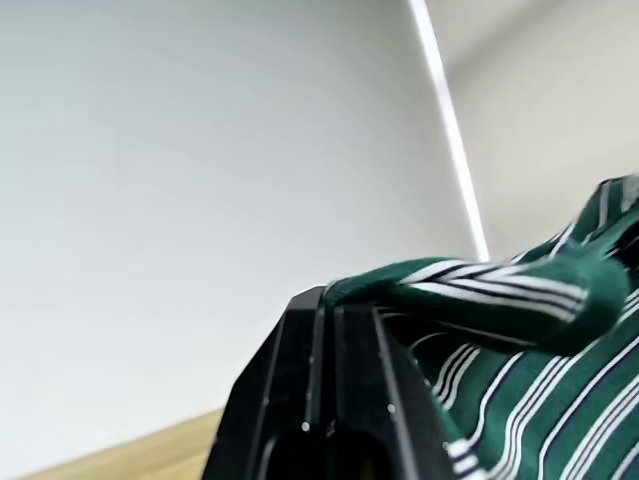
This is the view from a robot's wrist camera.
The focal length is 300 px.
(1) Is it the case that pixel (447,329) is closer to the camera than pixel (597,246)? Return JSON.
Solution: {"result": true}
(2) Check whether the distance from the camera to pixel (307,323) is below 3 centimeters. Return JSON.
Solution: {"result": false}
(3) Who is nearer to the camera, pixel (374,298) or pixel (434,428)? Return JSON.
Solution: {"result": "pixel (434,428)"}
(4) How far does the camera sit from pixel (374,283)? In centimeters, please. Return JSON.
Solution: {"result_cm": 8.3}
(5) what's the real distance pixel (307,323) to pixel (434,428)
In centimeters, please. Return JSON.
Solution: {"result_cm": 3.3}
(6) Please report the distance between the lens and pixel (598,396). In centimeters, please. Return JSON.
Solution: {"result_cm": 17.5}
